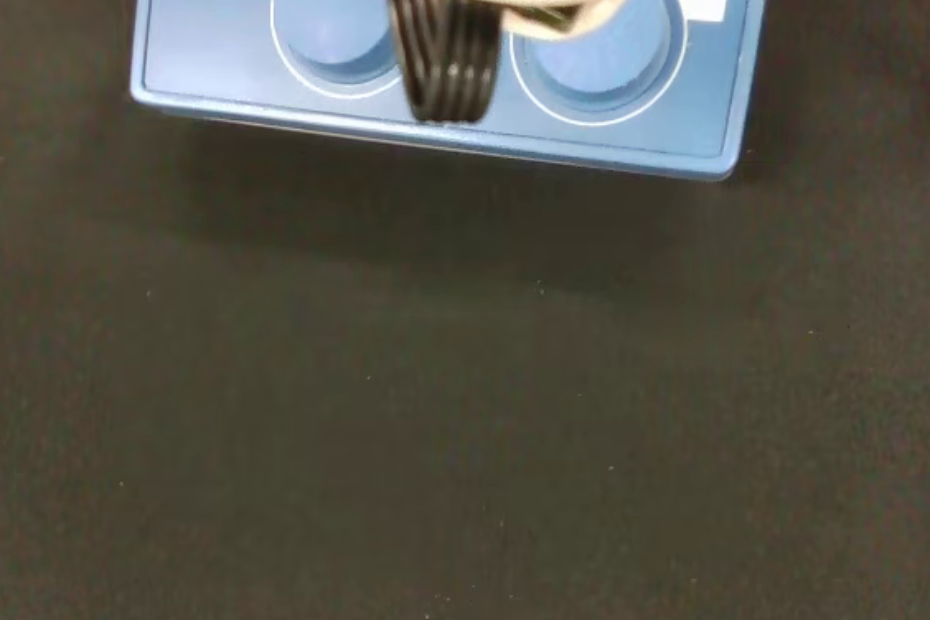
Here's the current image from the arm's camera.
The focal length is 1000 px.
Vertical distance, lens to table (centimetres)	25.0
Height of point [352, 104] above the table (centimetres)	3.2
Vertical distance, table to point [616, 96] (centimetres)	3.6
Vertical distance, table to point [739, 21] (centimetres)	3.7
